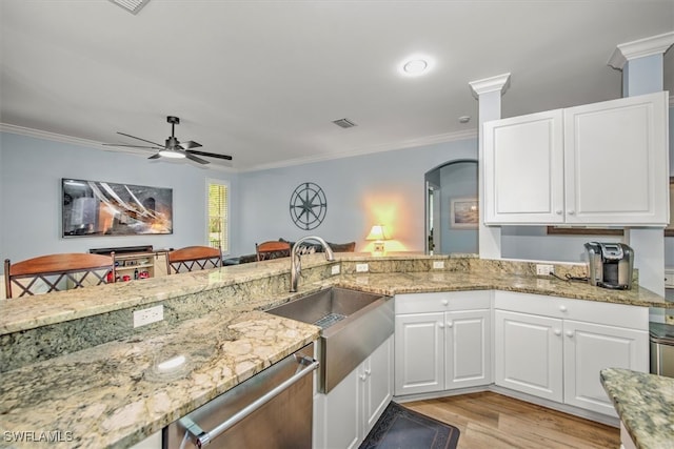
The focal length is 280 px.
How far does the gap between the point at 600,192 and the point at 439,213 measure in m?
3.63

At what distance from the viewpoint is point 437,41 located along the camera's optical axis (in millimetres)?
2039

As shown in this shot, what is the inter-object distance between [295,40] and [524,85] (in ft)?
7.32

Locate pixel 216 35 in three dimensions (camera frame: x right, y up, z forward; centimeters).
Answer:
(-85, 134, 197)

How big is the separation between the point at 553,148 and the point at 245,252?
6.39 meters

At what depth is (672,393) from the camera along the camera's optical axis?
731mm

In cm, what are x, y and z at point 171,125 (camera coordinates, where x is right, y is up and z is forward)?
(-227, 135, 382)

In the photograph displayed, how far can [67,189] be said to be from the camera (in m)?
4.31

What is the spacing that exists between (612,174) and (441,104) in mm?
1714

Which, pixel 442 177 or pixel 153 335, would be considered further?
pixel 442 177

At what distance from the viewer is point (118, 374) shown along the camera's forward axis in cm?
88

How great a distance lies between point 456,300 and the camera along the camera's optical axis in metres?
2.10

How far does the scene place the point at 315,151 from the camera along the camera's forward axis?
531cm

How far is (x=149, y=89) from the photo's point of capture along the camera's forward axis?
278cm

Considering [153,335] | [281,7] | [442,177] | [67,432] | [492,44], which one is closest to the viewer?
[67,432]

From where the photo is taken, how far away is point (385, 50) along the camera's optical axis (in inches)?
84.8

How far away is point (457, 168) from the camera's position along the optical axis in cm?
560

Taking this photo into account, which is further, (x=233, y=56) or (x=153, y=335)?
(x=233, y=56)

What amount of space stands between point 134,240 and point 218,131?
2.71 meters

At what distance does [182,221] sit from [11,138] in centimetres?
258

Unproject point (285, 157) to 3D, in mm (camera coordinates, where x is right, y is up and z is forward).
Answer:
(-1047, 1381, 5723)

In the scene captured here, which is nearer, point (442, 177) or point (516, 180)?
point (516, 180)

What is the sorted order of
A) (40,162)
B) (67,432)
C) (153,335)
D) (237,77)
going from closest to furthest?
(67,432)
(153,335)
(237,77)
(40,162)
